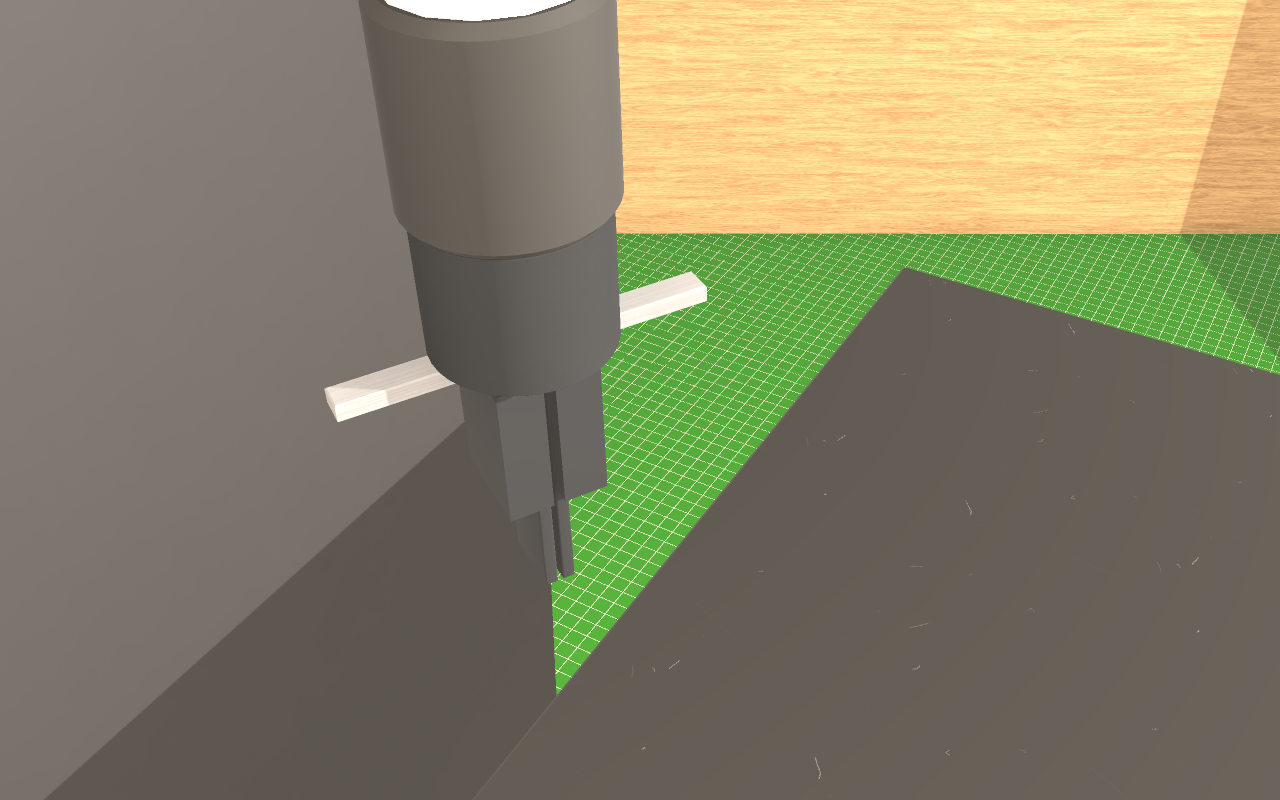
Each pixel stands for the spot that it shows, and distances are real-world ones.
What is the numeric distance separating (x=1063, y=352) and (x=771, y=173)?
175.7 centimetres

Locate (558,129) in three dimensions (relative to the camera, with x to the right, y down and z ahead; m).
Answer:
(-0.019, -0.064, 0.317)

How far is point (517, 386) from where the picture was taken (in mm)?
364

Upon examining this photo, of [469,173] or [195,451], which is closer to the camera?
[469,173]

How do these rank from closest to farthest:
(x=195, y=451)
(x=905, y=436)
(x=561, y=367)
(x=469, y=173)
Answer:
(x=469, y=173) → (x=561, y=367) → (x=905, y=436) → (x=195, y=451)

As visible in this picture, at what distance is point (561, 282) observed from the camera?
347mm

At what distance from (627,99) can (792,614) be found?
6.295ft

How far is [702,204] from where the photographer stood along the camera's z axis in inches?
102.73

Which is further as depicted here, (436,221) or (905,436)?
(905,436)

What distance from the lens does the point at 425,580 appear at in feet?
3.758

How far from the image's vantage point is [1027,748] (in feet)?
2.006

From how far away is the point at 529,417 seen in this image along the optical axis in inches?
15.14

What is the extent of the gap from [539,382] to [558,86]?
3.43 inches

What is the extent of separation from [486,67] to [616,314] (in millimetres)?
94

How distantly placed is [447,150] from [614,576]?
1605 millimetres

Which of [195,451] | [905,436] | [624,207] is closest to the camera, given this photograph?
[905,436]

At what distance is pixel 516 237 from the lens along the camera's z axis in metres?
0.331

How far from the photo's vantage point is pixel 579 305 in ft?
1.166

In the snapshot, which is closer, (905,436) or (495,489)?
(495,489)

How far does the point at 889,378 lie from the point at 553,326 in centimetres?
51.4

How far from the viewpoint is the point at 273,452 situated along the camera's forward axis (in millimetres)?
910

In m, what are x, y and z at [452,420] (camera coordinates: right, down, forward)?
(-0.154, 0.017, 1.102)

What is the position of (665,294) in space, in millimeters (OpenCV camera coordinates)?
(8, -32, 402)
